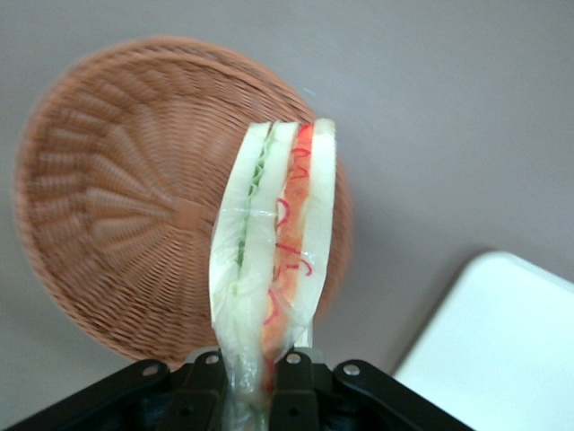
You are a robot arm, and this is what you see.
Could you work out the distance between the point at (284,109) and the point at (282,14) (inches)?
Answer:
4.1
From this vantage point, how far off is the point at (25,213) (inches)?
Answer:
12.0
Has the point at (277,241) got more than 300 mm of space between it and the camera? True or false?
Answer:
False
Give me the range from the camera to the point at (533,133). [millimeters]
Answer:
309
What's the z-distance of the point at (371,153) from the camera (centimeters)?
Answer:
32.4
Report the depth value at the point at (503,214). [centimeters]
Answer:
32.8
